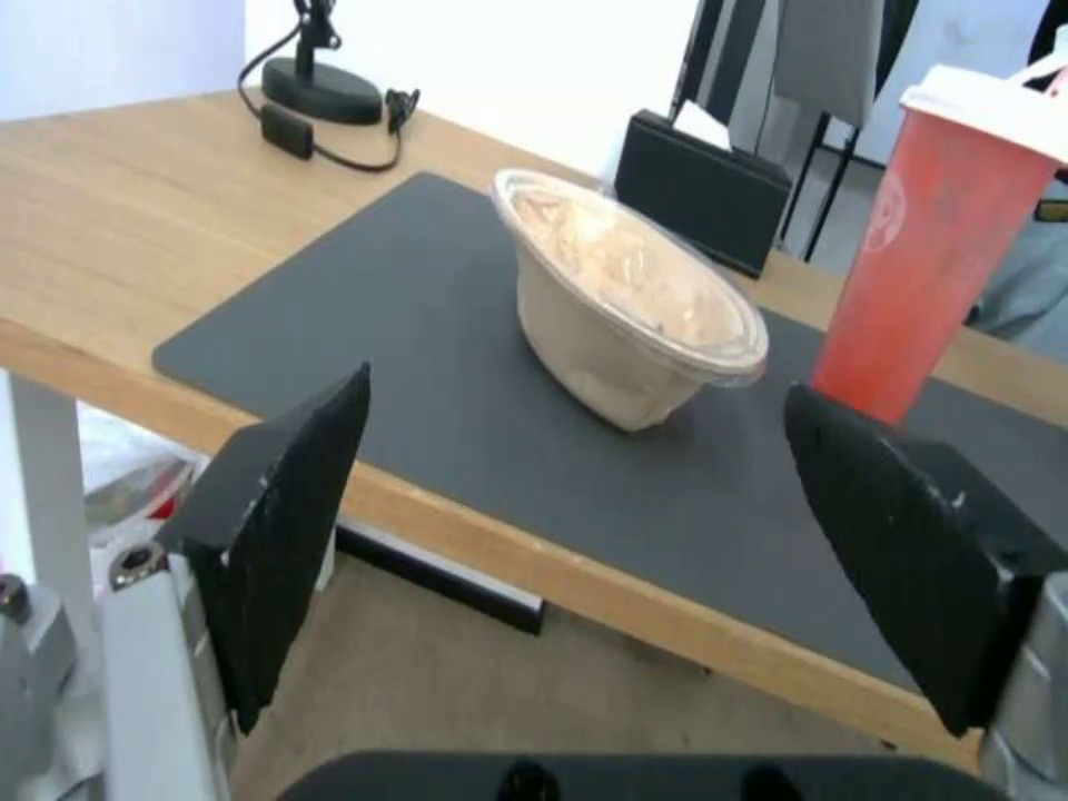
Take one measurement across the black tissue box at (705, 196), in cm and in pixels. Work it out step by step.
True size ≈ 19.4 cm
Edge pixels: (620, 160), (777, 226)
Apparent size = sqrt((777 - 620)^2 + (226 - 160)^2) = 170 px
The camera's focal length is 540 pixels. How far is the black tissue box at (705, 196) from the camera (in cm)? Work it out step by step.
Distance = focal length * true size / apparent size = 540 * 19.4 / 170 = 61.6 cm
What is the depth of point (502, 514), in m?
0.24
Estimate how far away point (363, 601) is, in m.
1.13
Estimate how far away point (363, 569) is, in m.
1.18
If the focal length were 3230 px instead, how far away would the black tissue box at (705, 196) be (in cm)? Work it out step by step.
Distance = focal length * true size / apparent size = 3230 * 19.4 / 170 = 368.6 cm
